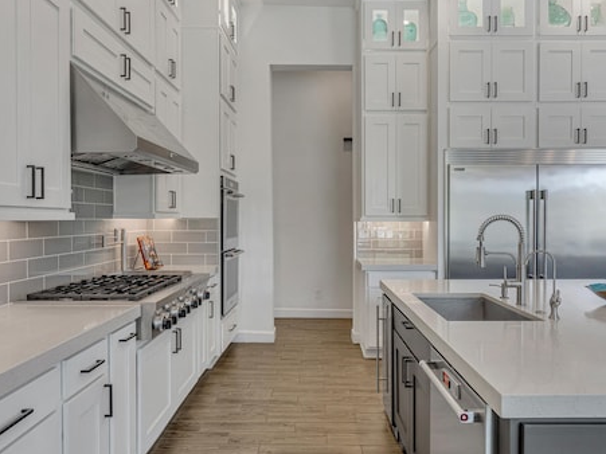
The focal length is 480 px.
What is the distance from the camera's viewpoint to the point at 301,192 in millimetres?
6353

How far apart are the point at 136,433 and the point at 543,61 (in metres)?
4.19

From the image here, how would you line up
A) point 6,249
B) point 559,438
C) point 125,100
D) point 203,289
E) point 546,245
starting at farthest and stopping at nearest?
1. point 546,245
2. point 203,289
3. point 125,100
4. point 6,249
5. point 559,438

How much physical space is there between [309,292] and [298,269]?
330 mm

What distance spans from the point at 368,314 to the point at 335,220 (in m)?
2.19

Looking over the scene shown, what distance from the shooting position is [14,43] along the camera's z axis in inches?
67.1

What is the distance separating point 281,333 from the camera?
17.6 ft

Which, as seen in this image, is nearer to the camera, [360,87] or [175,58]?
[175,58]

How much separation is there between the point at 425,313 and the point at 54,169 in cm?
161

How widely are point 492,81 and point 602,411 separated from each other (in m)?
3.69

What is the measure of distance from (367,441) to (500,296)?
3.74 ft

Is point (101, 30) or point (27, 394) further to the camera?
point (101, 30)

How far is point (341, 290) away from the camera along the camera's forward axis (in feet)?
20.6

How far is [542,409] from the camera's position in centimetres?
102

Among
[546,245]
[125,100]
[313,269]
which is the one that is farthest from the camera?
[313,269]

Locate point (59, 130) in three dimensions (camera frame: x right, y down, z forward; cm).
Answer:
(-100, -39, 202)

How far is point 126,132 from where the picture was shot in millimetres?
2139

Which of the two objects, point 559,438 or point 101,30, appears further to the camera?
point 101,30

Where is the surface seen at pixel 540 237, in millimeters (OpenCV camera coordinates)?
(2024, 86, 4050)

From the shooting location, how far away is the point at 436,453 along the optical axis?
5.33ft

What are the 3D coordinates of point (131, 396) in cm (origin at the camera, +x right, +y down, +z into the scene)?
(-76, 75, 215)

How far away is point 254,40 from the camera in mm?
4915

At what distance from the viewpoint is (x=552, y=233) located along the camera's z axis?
4066 millimetres
